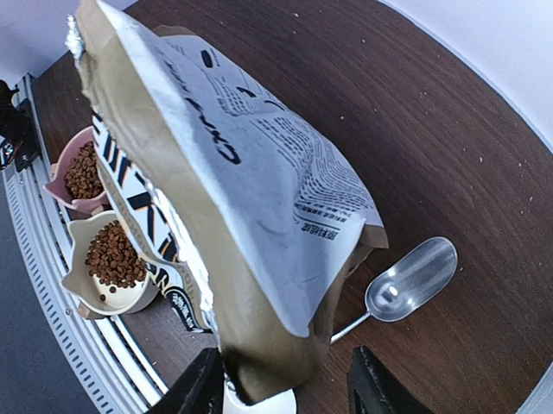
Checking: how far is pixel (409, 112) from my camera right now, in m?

0.398

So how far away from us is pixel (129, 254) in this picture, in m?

0.314

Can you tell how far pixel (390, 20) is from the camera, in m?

0.464

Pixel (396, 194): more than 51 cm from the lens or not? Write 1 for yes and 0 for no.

0

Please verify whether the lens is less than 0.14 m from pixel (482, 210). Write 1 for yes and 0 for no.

0

